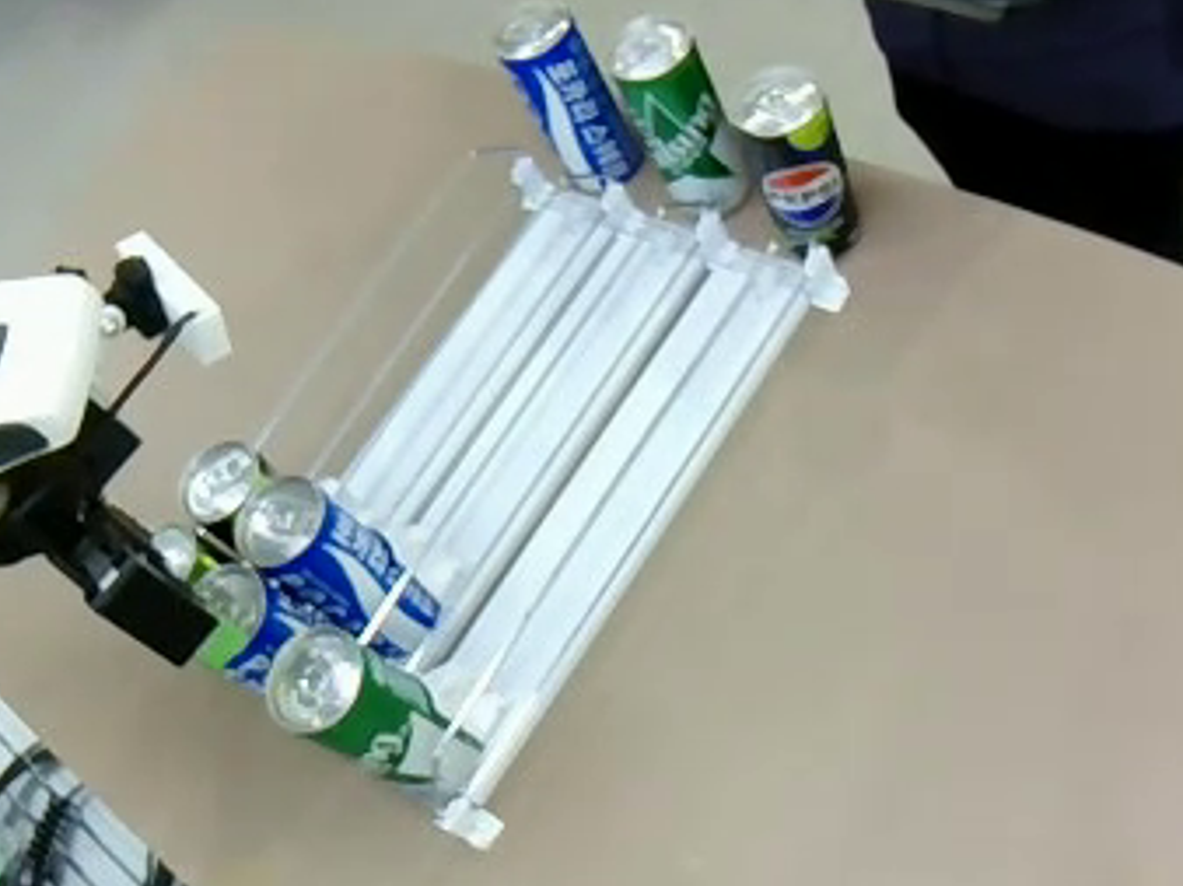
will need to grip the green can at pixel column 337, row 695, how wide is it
4.8 cm.
